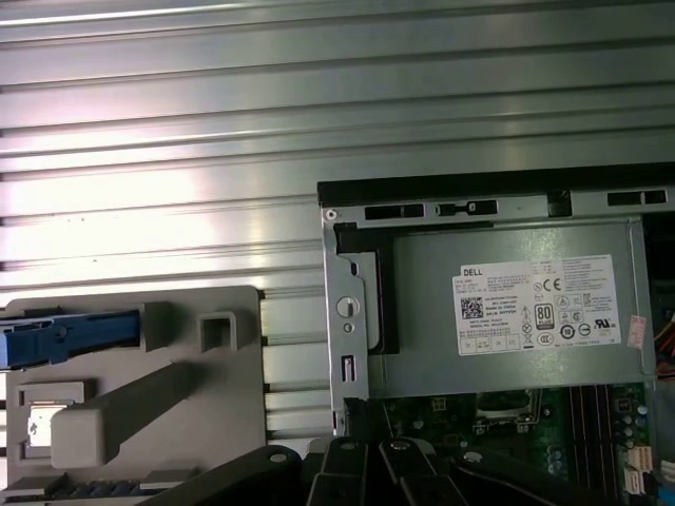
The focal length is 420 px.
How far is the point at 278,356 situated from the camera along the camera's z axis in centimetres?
35.4

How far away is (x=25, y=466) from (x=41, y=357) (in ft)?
0.672

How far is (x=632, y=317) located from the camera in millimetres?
196

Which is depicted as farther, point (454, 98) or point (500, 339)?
point (454, 98)

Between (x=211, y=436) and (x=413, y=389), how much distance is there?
0.224m

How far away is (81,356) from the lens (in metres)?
0.346

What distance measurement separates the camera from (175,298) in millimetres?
354

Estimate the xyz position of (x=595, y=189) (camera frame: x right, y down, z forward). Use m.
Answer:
(0.118, -0.032, 0.189)

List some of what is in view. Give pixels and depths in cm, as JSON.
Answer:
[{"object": "tray", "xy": [158, 412], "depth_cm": 29.2}, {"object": "disk", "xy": [70, 334], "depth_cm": 23.6}]

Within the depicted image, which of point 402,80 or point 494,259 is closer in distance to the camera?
point 494,259

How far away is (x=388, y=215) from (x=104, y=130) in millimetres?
304

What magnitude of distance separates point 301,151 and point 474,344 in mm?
235

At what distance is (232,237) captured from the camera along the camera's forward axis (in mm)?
360

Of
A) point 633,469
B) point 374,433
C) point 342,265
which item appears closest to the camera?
point 374,433

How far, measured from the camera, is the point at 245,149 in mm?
364

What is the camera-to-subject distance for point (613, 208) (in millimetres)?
190

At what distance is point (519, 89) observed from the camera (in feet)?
1.197

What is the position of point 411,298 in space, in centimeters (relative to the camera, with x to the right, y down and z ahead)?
(3.5, 1.9, 19.7)
